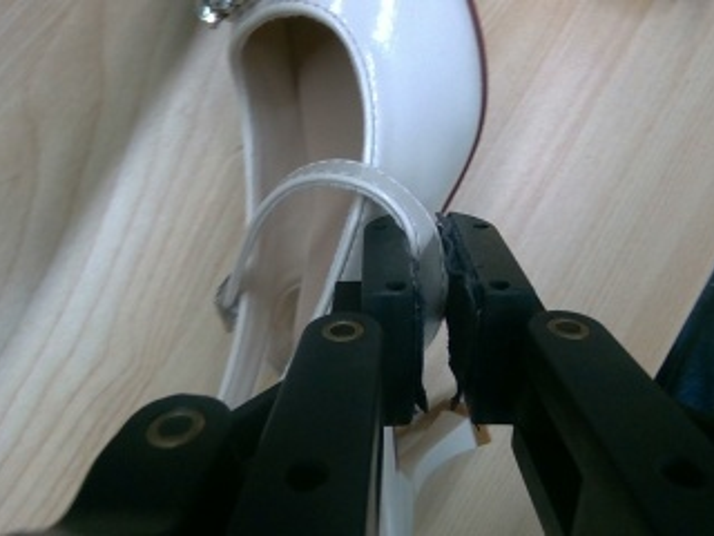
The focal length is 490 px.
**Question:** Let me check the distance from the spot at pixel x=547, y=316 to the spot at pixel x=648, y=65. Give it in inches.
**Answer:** About 6.4 inches

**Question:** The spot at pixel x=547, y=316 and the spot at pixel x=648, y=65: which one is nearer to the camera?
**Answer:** The spot at pixel x=547, y=316

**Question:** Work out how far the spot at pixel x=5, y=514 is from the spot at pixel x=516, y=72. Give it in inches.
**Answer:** About 9.6 inches

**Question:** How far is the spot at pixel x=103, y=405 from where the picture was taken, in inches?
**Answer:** About 7.0 inches

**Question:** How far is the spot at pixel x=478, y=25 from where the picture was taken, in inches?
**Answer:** About 7.1 inches

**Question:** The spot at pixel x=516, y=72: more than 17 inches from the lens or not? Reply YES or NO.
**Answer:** NO

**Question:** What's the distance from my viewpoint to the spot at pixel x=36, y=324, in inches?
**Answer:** About 6.8 inches

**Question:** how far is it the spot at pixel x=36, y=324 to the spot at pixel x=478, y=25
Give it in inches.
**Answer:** About 7.6 inches

